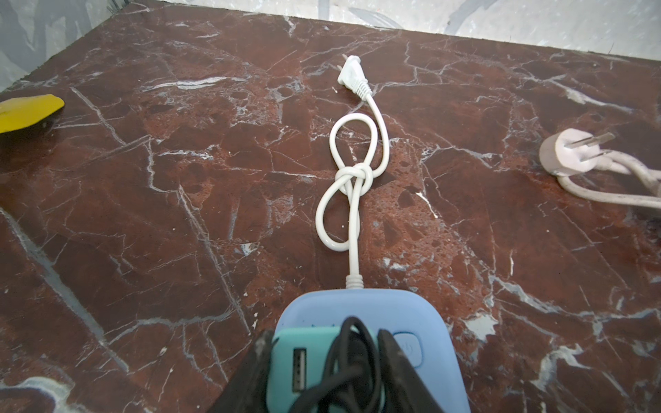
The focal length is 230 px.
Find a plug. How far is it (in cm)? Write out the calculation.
Position in the image: (570, 151)
Edges: (573, 174), (578, 130)
Size in the image = sqrt((578 - 573)^2 + (174 - 130)^2) = 44 px
Actual size ≈ 3.5 cm
Depth = focal length * actual size / size in the image = 230 * 3.5 / 44 = 18.3 cm
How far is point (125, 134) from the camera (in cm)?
24.7
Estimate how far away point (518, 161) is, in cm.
22.3
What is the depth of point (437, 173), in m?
0.217
